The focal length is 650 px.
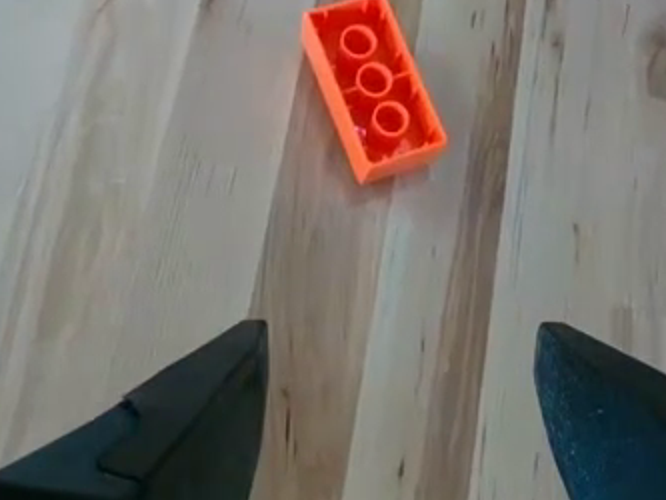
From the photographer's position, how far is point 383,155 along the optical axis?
0.237 metres

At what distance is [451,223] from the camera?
0.819 ft

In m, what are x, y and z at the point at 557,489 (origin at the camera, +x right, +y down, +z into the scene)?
(0.082, 0.087, 0.234)

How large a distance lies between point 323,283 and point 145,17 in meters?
0.126

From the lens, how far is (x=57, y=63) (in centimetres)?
24.7

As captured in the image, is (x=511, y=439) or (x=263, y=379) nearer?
(x=263, y=379)

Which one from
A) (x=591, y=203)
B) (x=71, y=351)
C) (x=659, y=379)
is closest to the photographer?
(x=659, y=379)

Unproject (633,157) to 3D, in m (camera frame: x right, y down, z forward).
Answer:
(0.124, -0.038, 0.263)

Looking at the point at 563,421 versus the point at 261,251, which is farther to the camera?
the point at 261,251

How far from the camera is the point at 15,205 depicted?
23.5 centimetres

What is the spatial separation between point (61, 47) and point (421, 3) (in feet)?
0.473

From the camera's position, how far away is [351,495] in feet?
0.745

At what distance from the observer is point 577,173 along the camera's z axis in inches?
10.19

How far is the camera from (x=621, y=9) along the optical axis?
10.90 inches

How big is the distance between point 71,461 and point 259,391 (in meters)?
0.037

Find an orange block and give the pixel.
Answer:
(375, 61)

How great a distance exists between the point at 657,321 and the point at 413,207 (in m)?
0.106

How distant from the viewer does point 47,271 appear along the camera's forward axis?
0.760ft
